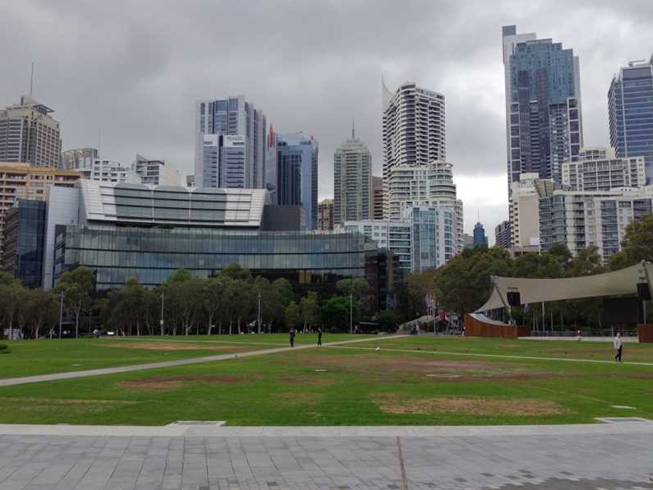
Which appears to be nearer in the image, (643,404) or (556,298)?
(643,404)

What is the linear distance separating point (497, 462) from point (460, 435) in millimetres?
2288

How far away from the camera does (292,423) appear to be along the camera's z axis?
13506mm

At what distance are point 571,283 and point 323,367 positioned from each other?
47504mm

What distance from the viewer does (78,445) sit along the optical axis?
10989 millimetres

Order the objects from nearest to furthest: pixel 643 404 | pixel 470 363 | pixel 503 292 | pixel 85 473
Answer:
pixel 85 473
pixel 643 404
pixel 470 363
pixel 503 292

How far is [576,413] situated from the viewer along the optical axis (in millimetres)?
15376

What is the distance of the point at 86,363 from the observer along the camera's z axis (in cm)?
3126

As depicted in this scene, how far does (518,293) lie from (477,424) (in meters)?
61.9

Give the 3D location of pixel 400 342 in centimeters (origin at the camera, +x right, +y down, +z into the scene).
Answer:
(847, 1113, 6462)

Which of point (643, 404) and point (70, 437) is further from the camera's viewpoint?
point (643, 404)

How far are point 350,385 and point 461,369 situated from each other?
9424 millimetres

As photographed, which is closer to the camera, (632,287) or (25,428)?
(25,428)

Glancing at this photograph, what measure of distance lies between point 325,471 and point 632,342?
62.7 m

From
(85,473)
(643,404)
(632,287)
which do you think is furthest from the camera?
(632,287)

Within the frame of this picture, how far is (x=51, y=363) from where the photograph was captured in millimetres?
31240

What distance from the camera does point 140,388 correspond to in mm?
19934

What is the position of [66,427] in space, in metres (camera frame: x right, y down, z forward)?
(-5.91, 4.14, 12.69)

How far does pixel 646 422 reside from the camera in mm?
14010

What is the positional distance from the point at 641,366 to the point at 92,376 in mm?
27408

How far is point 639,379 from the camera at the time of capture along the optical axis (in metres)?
23.7

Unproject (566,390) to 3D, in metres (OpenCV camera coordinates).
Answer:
(8.42, 5.14, 20.02)

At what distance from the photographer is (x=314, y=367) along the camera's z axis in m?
29.8
